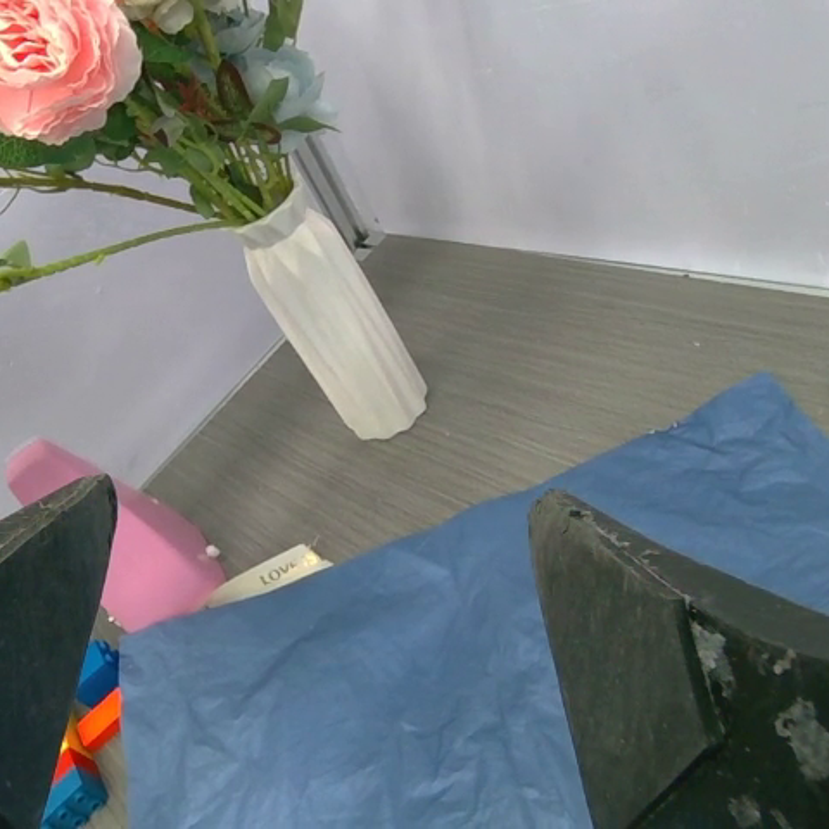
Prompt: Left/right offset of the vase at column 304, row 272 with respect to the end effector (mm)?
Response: 19 mm left

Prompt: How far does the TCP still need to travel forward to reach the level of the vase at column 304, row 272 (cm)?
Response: Around 35.9 cm

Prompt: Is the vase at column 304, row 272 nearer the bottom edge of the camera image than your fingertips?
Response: No

